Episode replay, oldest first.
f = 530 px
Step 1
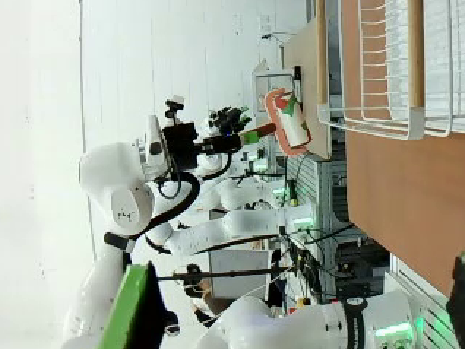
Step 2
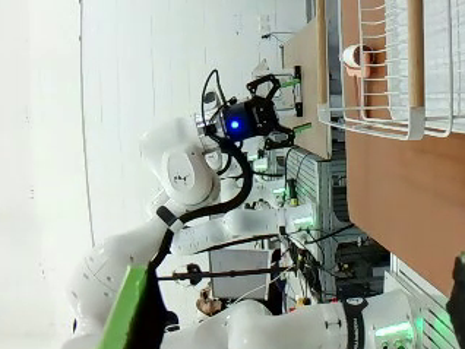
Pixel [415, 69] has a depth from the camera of 0.45 m.
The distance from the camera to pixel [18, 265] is 3.23 m.
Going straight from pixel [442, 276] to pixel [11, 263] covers 3.05 m.
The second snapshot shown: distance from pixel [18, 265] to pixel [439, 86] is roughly 3.10 m
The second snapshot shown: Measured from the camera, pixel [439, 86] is 0.74 m away.
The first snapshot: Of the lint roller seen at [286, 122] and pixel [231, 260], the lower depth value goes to the lint roller seen at [286, 122].
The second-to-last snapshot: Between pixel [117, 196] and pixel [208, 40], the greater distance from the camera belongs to pixel [208, 40].
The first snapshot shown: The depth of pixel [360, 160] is 1.27 m.
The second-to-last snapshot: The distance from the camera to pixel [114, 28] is 3.18 m.
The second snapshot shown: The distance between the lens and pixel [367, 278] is 2.42 m.
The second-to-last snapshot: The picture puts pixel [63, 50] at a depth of 3.16 m.
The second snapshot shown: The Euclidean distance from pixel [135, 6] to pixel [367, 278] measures 2.13 m.
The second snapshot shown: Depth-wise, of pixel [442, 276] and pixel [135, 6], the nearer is pixel [442, 276].
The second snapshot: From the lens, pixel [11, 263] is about 3.22 m away.
